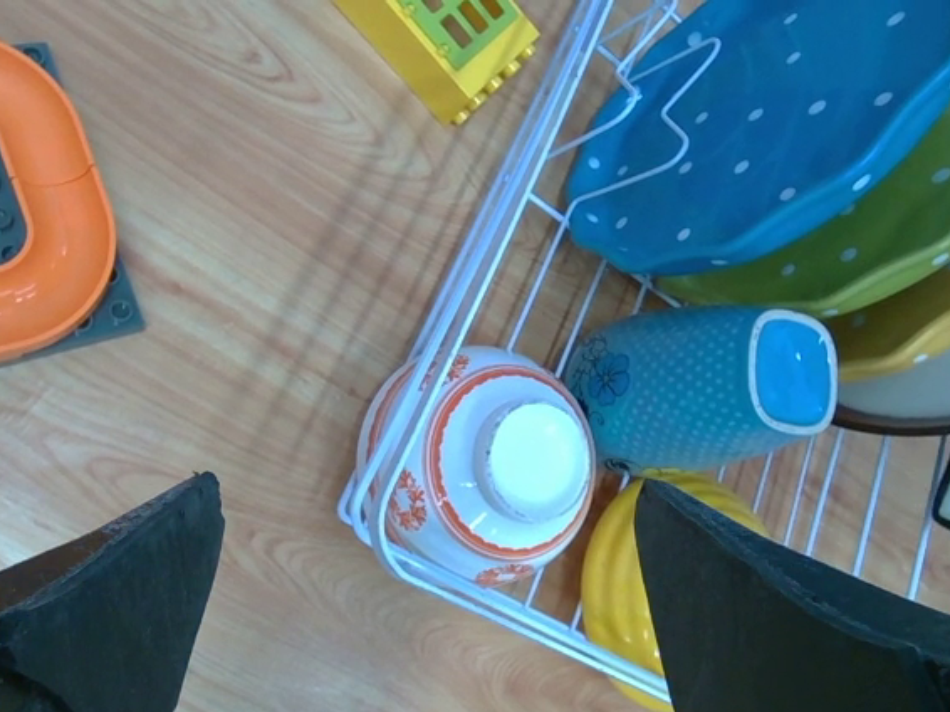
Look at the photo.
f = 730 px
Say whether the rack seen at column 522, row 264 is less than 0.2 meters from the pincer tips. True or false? False.
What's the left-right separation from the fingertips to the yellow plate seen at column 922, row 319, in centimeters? 20.8 to the right
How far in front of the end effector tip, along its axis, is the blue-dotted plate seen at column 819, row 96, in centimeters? 21.3
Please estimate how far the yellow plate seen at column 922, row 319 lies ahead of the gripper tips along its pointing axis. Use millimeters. 142
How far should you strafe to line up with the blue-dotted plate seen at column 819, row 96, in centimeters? 16.3 to the right
